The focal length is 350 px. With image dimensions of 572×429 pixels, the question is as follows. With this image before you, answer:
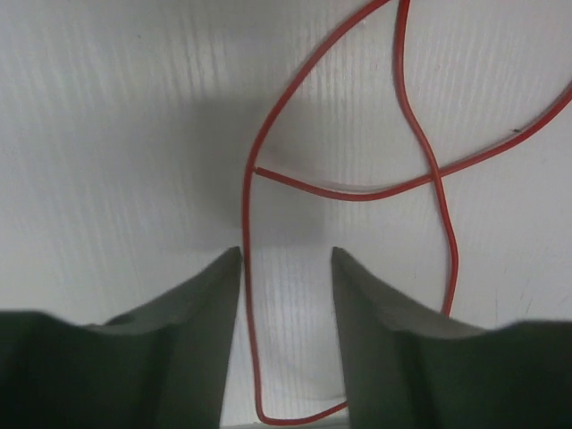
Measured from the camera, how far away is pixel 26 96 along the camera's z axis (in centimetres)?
13.2

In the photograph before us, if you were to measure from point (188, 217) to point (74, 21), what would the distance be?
84 mm

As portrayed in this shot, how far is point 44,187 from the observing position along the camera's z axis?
147 mm

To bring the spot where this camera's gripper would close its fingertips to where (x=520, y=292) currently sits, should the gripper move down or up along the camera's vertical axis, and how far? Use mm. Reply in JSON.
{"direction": "down", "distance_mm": 23}

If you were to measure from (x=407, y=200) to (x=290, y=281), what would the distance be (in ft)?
0.227

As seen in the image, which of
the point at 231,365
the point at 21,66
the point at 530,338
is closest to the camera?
the point at 530,338

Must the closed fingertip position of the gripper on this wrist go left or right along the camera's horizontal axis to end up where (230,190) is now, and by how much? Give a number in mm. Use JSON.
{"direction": "left", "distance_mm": 24}

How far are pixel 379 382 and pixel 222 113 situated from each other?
0.112 meters

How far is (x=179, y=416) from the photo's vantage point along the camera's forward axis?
75mm

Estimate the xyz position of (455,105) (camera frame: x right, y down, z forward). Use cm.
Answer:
(7.1, -4.8, 14.6)

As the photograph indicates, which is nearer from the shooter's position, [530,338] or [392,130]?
[530,338]

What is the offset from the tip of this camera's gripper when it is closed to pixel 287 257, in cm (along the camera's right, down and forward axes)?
(0.2, 0.1, 2.2)

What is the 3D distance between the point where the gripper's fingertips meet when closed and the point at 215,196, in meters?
0.042

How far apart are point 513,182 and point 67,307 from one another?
0.226 meters

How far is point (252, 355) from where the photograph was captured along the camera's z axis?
19.7 cm

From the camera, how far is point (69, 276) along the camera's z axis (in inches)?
6.53

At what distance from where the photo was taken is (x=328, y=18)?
0.130 m

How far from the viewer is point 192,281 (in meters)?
0.106

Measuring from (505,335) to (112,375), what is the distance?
5.1 cm

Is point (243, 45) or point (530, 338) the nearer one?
point (530, 338)

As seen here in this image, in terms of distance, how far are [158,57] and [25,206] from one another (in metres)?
0.088

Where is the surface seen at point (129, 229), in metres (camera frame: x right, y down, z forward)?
(-0.072, 0.005, 0.158)

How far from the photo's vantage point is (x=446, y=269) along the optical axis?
0.596 feet

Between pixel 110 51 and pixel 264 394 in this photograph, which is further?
pixel 264 394

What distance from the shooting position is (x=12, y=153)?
0.140 metres

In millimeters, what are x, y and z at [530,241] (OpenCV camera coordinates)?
(126, 12, 178)

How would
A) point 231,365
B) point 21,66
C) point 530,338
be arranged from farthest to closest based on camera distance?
point 231,365, point 21,66, point 530,338
